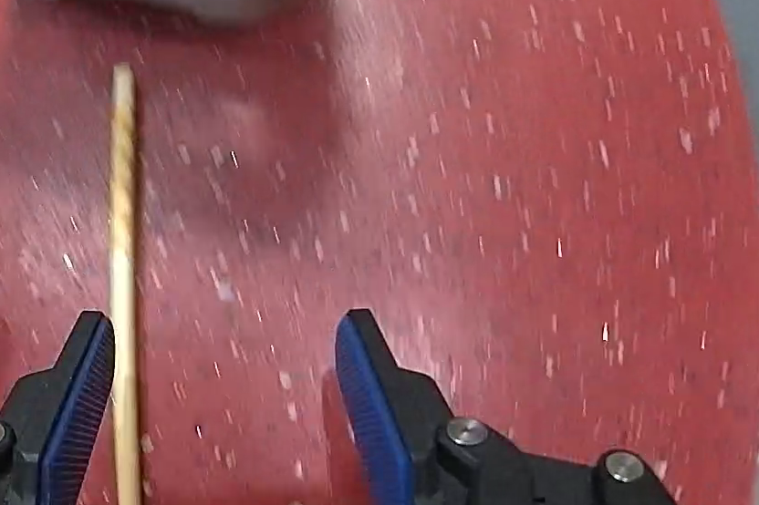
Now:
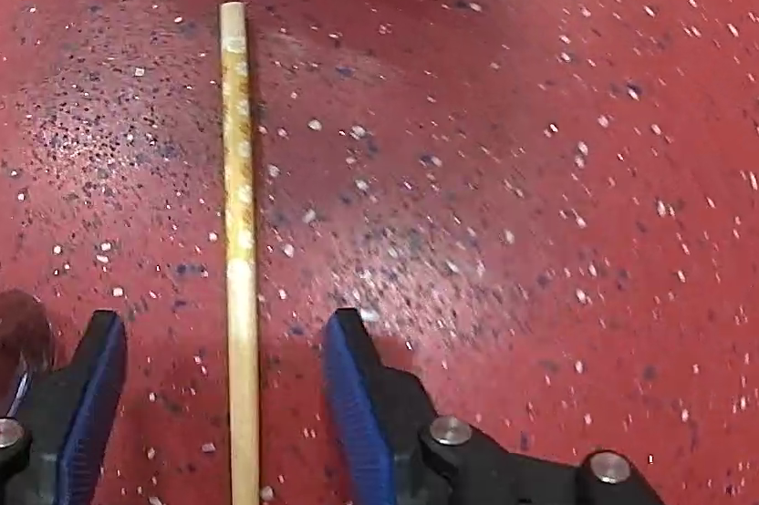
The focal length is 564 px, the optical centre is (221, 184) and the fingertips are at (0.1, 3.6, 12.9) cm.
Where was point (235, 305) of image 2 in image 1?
[116, 291]
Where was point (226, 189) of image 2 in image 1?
[113, 205]
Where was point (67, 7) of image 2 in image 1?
[11, 85]
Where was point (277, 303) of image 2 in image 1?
[154, 292]
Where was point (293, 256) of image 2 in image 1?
[167, 254]
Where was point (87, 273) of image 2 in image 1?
[16, 278]
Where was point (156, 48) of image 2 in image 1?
[75, 111]
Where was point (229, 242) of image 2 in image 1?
[114, 242]
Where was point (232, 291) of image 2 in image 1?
[115, 279]
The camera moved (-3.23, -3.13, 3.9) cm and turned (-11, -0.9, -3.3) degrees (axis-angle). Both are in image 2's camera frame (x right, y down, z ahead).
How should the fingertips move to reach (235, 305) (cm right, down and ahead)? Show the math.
Same point in image 1: (116, 291)
Lens distortion: small
Without the rotation = (116, 291) rotated by (11, 0.9, 3.3) degrees = (124, 176)
Disparity in y = 176 - 305 = -129 px
Pixels from centre = 176 - 184 = -8 px
Depth = (focal length · move down - pixels from centre · move ahead) / disparity = (564 · (-3.13) - (-8) · 3.9) / (-129) = (-1765.32 - (-31.2)) / (-129) = -1734.12 / (-129) = 13.4 cm
Right of the camera = (x - centre x) · depth / focal length = (235 - 221) · 13.4 / 564 = 0.3 cm
Down from the camera = (y - centre y) · depth / focal length = (305 - 184) · 13.4 / 564 = 2.9 cm
From the fingertips = (right, down, depth) - fingertips = (0.3, 2.9, 13.4) - (0.1, 3.6, 12.9) = (0.2, -0.7, 0.5) cm
Would the fingertips close on that exact spot? maybe
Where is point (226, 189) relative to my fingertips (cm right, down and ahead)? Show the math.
Same point in image 1: (113, 205)
Lens distortion: small
Without the rotation = (113, 205) rotated by (11, 0.9, 3.3) degrees = (123, 90)
Disparity in x = 123 - 226 = -103 px
Pixels from centre = 123 - 221 = -98 px
Depth = (focal length · move right - pixels from centre · move ahead) / disparity = (564 · (-3.23) - (-98) · 3.9) / (-103) = (-1821.72 - (-382.2)) / (-103) = -1439.52 / (-103) = 14.0 cm
Right of the camera = (x - centre x) · depth / focal length = (226 - 221) · 14.0 / 564 = 0.1 cm
Down from the camera = (y - centre y) · depth / focal length = (189 - 184) · 14.0 / 564 = 0.1 cm
From the fingertips = (right, down, depth) - fingertips = (0.1, 0.1, 14.0) - (0.1, 3.6, 12.9) = (0.0, -3.5, 1.1) cm
Would the fingertips close on that exact spot? no
